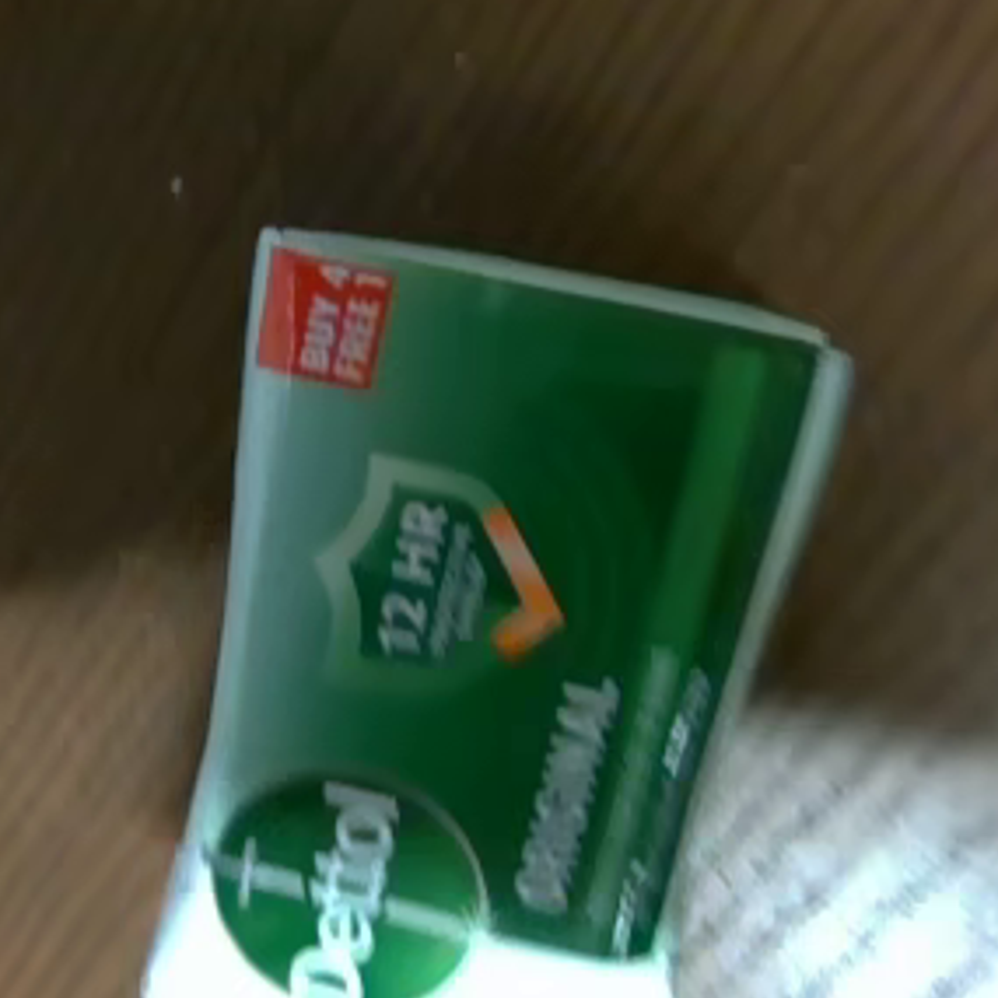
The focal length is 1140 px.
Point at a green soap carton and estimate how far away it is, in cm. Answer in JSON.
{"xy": [495, 782], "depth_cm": 10.5}
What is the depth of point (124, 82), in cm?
12.9
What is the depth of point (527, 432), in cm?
10.0
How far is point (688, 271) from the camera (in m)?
0.124
